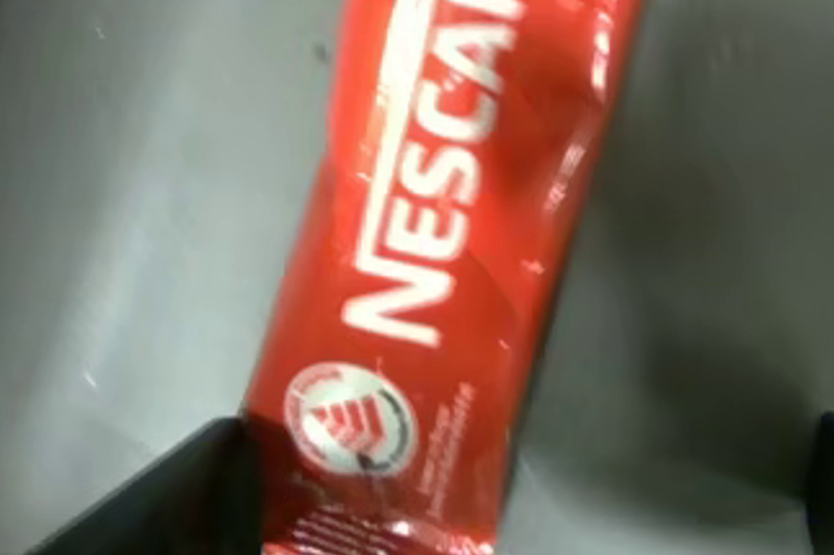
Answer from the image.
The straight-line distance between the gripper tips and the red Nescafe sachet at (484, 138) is 3.8 cm.
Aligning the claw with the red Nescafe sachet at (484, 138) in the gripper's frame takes 0.4 cm to the left and 3.8 cm up.
